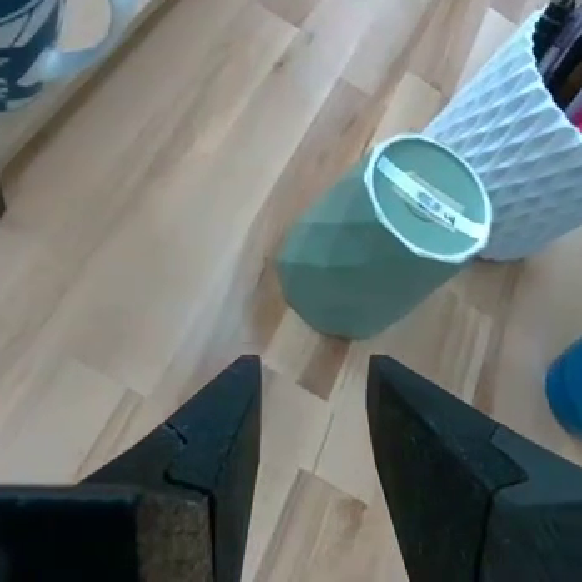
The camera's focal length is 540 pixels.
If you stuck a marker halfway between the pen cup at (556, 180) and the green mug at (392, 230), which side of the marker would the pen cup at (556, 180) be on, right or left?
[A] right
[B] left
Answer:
[A] right
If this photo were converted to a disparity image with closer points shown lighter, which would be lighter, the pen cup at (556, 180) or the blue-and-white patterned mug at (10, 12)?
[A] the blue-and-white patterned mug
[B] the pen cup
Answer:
[A] the blue-and-white patterned mug
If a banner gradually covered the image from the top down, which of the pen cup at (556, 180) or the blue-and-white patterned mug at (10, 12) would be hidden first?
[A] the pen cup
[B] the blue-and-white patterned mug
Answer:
[B] the blue-and-white patterned mug
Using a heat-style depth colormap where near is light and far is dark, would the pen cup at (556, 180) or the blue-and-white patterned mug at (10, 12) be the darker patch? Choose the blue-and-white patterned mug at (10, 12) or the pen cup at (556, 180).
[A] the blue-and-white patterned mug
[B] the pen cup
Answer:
[B] the pen cup
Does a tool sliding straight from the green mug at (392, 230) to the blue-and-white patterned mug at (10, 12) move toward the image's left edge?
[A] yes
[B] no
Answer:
[A] yes
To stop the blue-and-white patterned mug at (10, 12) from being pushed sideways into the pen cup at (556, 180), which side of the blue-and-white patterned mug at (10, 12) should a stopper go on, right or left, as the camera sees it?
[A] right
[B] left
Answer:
[A] right
